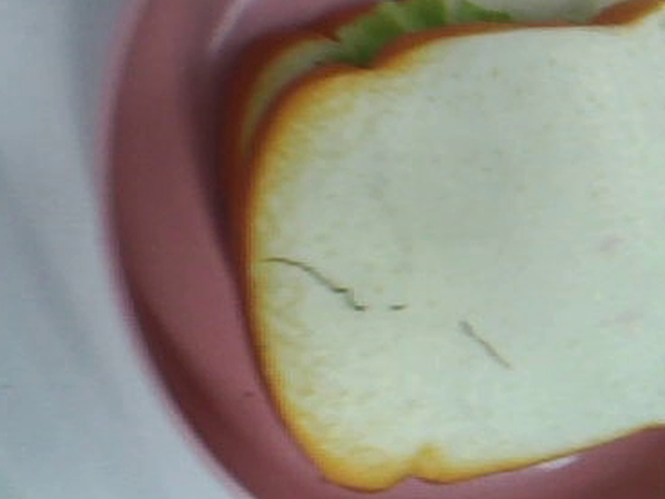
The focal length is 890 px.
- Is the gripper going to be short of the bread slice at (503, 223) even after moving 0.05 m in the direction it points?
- yes
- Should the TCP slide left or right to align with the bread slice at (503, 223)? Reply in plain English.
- To reach the bread slice at (503, 223), the hand has to go right.
